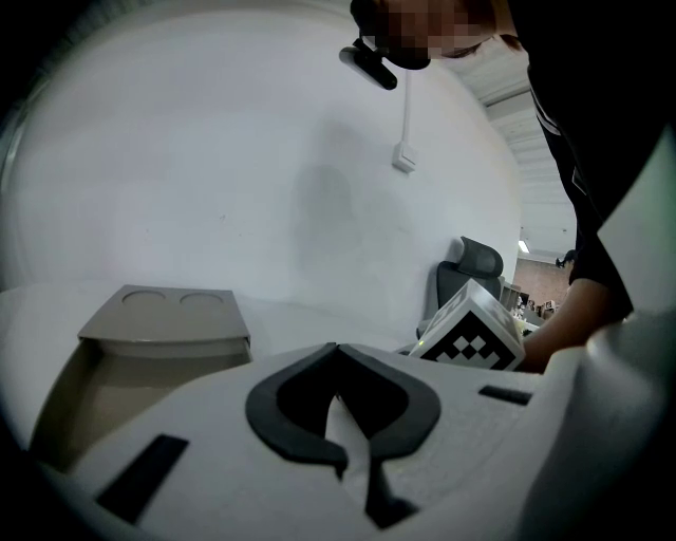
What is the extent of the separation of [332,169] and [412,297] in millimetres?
574

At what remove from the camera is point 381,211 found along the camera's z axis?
52.4cm

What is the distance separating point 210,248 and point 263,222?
167 millimetres

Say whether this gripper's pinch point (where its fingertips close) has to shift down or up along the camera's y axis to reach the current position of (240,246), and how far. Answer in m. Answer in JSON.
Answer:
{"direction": "up", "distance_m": 0.118}

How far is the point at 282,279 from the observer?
0.46 meters

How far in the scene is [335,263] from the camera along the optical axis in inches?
19.61

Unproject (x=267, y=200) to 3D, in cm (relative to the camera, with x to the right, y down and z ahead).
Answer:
(-18.9, -19.5, 40.6)

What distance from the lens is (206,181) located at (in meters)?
0.34

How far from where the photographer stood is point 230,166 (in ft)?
1.16

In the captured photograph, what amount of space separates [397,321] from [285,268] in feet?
1.60

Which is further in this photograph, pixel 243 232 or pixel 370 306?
pixel 370 306

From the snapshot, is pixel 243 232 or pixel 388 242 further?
pixel 388 242

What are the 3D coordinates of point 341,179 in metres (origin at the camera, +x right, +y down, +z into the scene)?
(0.020, -0.288, 0.464)

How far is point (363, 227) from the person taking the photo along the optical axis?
512 mm

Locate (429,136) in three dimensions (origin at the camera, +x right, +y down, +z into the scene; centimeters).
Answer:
(43.1, -61.4, 54.3)

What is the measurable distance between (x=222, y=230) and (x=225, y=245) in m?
0.04

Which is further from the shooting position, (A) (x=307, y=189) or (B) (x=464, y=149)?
(B) (x=464, y=149)

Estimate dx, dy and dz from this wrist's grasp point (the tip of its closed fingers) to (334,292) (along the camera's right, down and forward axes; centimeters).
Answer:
(-1.2, 1.8, 40.3)

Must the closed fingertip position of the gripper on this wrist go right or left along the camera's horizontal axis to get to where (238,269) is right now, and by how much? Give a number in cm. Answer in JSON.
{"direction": "left", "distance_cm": 28.2}

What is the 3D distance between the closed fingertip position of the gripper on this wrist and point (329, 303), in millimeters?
407

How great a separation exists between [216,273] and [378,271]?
51.8 cm

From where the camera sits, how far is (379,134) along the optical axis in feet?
1.58

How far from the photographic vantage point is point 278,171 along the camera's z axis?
0.40 m

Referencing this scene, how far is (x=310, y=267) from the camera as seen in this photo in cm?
47.6

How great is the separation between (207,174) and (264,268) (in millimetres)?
320
